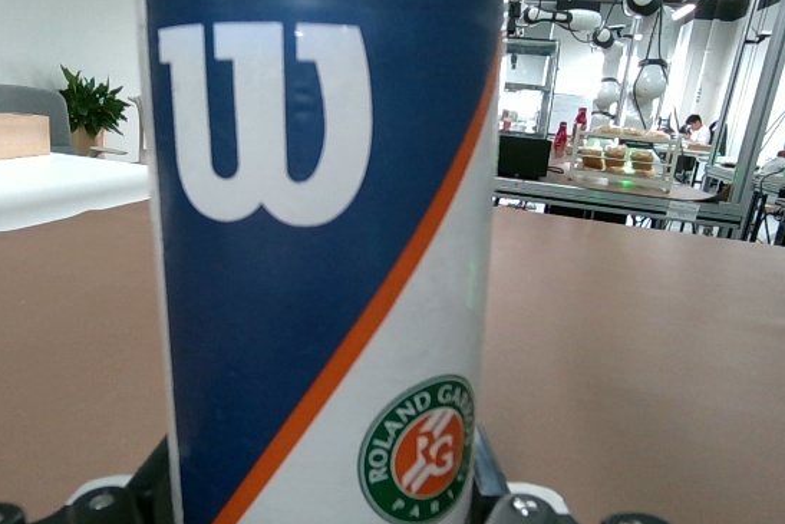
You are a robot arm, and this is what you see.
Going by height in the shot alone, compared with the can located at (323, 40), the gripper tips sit lower.
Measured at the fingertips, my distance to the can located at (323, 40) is 128 mm.
